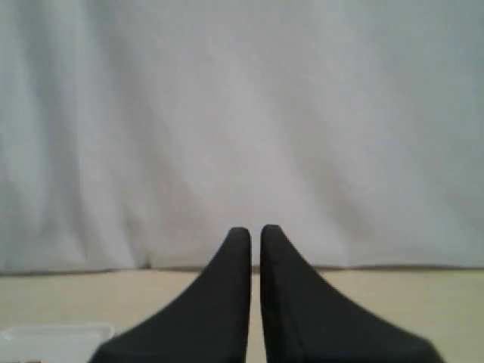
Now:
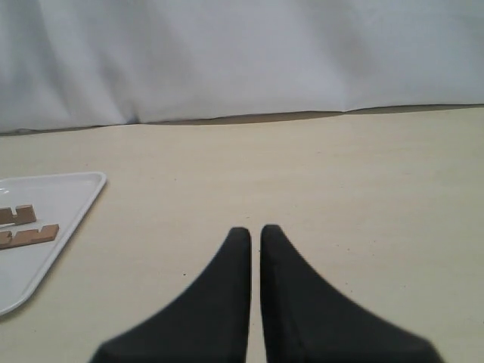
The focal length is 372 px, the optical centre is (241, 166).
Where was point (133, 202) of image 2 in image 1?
hidden
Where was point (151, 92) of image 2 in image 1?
[165, 240]
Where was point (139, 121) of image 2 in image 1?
[150, 266]
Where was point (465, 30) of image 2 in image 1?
[450, 201]
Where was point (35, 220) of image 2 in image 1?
out of view
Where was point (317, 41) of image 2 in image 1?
[318, 203]
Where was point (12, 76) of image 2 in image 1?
[39, 222]
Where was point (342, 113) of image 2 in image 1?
[345, 268]
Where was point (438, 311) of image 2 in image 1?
out of view
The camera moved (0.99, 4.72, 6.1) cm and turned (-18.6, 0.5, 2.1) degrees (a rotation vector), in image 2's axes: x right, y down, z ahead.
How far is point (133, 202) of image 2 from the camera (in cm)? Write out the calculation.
Match in image 1: hidden, so can't triangulate
Estimated depth ≈ 51.2 cm
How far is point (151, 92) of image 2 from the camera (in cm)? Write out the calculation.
Match in image 1: (165, 240)
Lens distortion: small
With the camera's turn undone = (165, 240) rotated by (18.6, -0.5, -2.1) degrees = (163, 121)
Disparity in y = 121 − 92 = 29 px
Pixels from centre = 121 − 166 = -45 px
Depth = (focal length × move down − pixels from centre × move ahead) / disparity = (372 × 4.72 − (-45) × 6.1) / 29 = (1755.84 − (-274.5)) / 29 = 2030.34 / 29 = 70.0 cm
